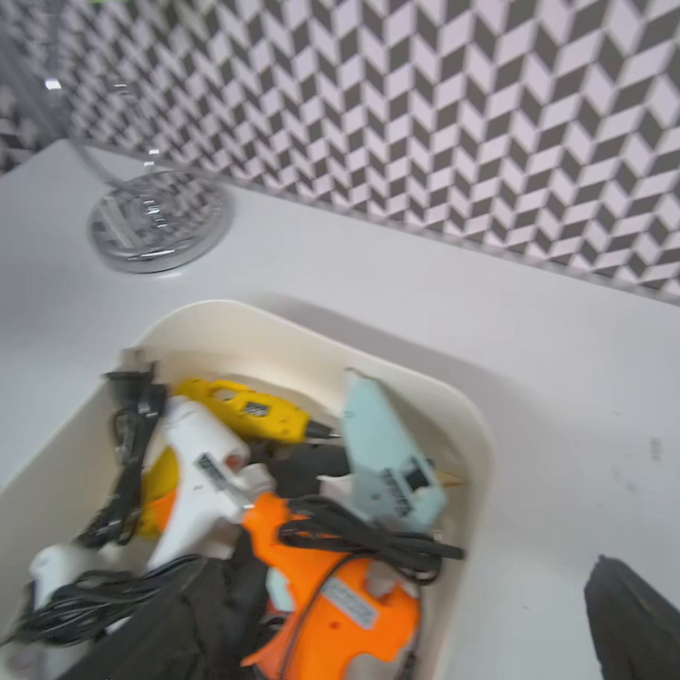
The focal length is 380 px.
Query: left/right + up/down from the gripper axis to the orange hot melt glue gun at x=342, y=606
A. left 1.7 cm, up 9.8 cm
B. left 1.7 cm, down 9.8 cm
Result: B
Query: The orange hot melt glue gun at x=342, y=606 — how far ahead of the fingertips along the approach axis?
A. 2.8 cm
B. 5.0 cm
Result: B
